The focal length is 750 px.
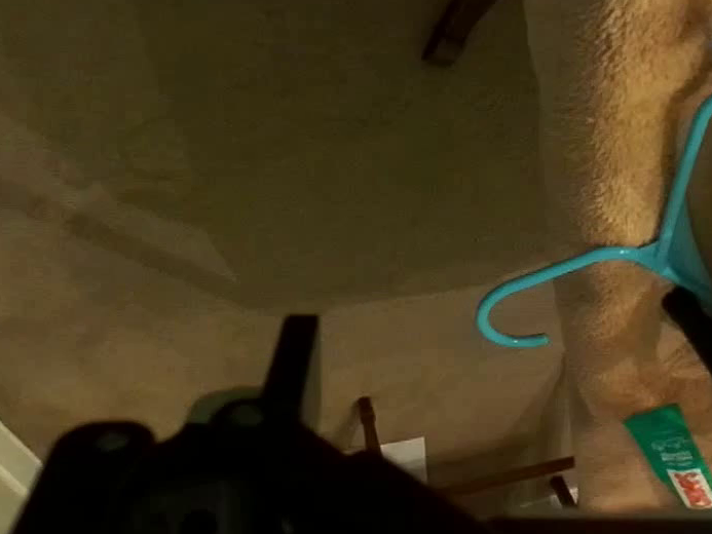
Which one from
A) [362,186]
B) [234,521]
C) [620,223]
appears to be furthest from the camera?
[362,186]

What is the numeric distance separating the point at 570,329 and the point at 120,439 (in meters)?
0.354

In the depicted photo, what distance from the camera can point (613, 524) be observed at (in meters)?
0.094

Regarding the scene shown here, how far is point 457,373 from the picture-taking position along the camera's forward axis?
1543 mm

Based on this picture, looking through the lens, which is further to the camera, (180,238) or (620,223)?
(180,238)

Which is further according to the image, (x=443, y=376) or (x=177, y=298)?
(x=443, y=376)

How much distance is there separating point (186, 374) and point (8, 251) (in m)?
0.402

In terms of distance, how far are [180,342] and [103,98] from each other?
1.659ft

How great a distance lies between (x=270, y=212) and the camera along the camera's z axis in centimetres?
124.5

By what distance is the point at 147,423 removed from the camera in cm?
154.4

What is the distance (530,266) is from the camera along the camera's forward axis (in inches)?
54.11

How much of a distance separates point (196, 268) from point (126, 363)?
26.9cm

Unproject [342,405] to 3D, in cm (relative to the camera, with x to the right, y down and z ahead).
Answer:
(-2.7, 28.7, 156.7)

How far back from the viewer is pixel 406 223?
4.217 feet

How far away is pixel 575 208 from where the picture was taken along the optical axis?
365 mm

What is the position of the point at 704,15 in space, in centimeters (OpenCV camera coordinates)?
(13.6, -9.8, 29.1)

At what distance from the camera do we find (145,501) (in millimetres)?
102

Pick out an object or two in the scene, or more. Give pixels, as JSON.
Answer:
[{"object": "blue hanger", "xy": [682, 181]}]
